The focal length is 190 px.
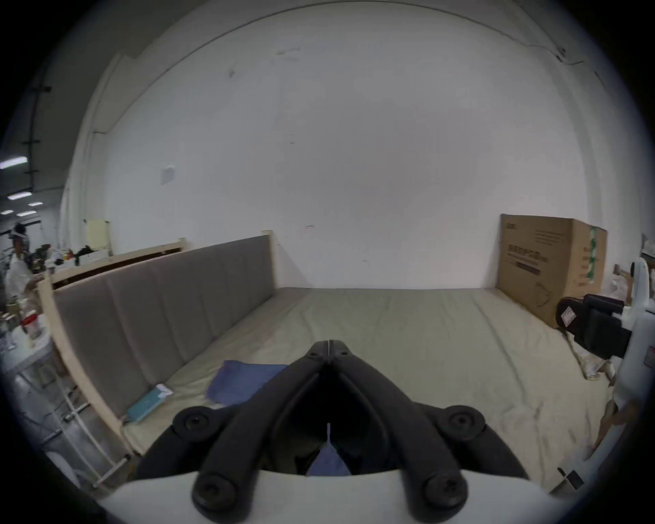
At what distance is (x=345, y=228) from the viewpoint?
112.0 centimetres

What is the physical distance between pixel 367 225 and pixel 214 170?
1.187m

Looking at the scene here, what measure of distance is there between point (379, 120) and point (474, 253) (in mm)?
1002

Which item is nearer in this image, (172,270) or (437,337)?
(172,270)

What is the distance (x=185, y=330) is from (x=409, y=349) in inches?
29.45

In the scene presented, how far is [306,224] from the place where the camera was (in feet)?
3.808

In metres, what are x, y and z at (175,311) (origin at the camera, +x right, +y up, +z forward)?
(-0.477, -0.152, 0.475)

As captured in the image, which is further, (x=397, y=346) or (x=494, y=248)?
(x=494, y=248)

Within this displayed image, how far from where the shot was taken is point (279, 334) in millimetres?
703

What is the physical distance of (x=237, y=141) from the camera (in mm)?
1109

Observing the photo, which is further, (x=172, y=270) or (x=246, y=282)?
(x=246, y=282)

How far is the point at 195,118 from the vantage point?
1.110m

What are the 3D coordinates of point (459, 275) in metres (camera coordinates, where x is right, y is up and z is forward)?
(0.822, -0.077, 1.038)

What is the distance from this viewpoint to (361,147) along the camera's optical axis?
99.4cm

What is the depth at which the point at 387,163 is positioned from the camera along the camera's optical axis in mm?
989

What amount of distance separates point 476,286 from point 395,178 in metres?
0.863

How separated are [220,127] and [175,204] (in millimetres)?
772

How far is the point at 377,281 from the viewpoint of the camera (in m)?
1.152

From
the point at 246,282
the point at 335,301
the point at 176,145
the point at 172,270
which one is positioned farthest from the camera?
the point at 176,145

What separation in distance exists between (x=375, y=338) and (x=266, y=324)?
1.471 ft

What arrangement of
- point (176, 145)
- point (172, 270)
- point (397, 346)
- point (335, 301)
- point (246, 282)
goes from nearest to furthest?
point (172, 270) → point (397, 346) → point (246, 282) → point (335, 301) → point (176, 145)

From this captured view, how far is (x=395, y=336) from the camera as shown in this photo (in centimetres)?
65.5

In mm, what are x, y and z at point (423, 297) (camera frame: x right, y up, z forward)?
(530, -190, 977)
